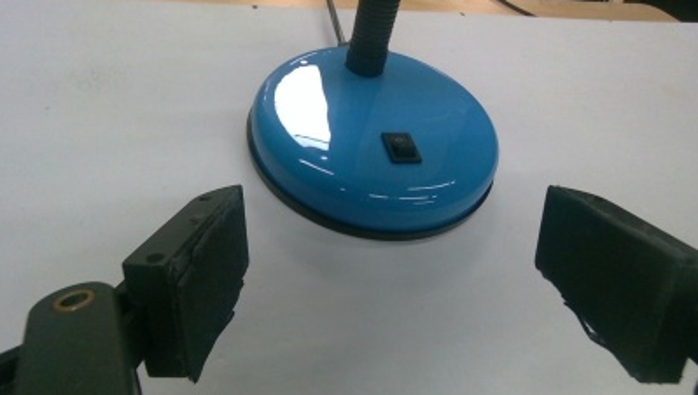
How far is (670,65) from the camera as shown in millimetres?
382

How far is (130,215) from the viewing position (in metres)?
0.17

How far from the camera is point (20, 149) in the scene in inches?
7.12

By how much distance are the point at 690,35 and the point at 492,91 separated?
36.2 cm

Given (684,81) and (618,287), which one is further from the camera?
(684,81)

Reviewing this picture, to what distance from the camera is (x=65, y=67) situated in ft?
0.74

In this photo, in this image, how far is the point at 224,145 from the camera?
20.4 centimetres

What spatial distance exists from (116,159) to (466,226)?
17.7 centimetres

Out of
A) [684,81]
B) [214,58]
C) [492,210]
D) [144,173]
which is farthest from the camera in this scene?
[684,81]

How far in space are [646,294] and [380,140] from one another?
13.4cm

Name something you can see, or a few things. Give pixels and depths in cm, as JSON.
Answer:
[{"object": "black rocker switch", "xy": [401, 147], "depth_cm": 18.5}]

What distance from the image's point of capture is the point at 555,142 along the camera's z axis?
25.7 centimetres

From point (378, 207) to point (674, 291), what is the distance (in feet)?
0.38

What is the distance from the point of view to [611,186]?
9.28 inches

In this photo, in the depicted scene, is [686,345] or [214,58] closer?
[686,345]

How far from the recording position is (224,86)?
239 mm

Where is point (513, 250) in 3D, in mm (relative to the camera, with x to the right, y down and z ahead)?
(82, 27, 188)

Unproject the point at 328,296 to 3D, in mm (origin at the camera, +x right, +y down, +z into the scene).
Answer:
(-9, 41, 156)
